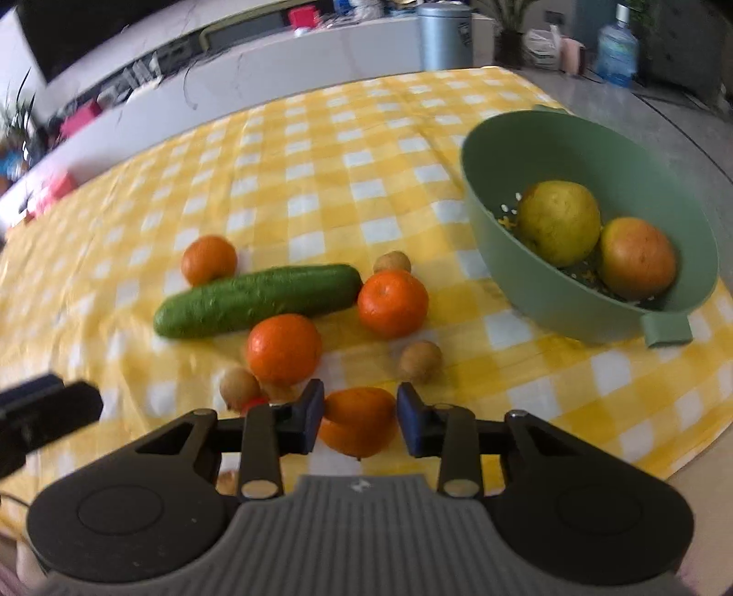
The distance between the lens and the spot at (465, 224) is 0.26 m.
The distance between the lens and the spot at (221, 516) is 0.04 m.
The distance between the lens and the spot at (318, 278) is 0.22 m.
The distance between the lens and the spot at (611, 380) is 0.18 m.
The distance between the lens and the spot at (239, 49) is 1.22 m.
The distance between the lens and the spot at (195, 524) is 0.04 m.
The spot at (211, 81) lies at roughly 1.23 m from the camera.
